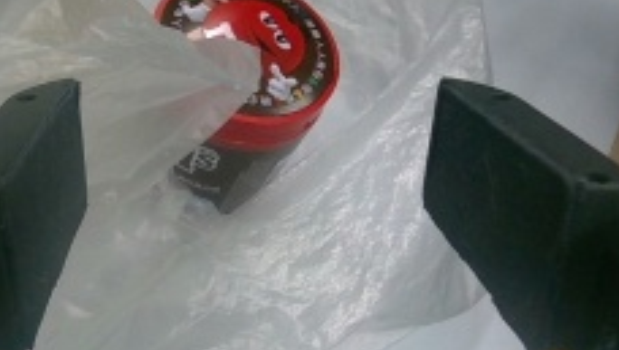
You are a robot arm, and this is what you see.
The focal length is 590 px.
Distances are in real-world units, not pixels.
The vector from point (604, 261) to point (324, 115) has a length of 211 mm.
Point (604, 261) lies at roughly 84 mm from the camera.
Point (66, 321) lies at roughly 183 mm from the camera.
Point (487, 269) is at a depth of 99 mm.
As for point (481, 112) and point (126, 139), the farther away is point (126, 139).
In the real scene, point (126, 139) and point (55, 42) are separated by 34 mm, point to point.
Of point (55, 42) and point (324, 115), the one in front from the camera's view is point (55, 42).
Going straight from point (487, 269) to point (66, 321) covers 139 mm.
